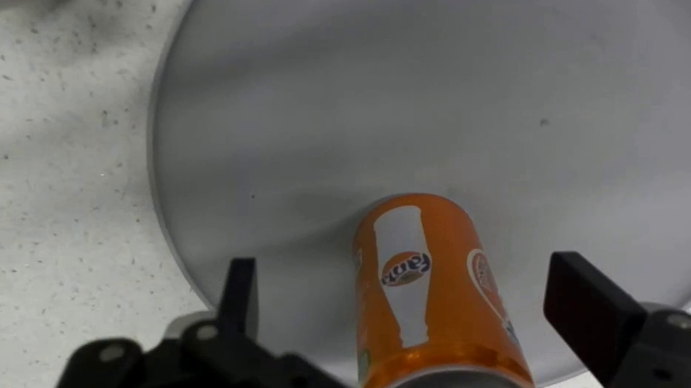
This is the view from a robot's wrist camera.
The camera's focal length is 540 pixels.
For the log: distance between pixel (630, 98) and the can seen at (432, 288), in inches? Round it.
They're about 5 in apart.

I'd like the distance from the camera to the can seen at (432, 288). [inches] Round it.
Depth: 7 in.

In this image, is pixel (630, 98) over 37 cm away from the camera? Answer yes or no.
No.

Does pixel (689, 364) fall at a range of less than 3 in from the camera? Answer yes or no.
No.

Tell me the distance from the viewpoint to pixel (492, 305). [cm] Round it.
That's 19 cm.

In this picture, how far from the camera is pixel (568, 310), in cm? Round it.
It's about 15 cm away.

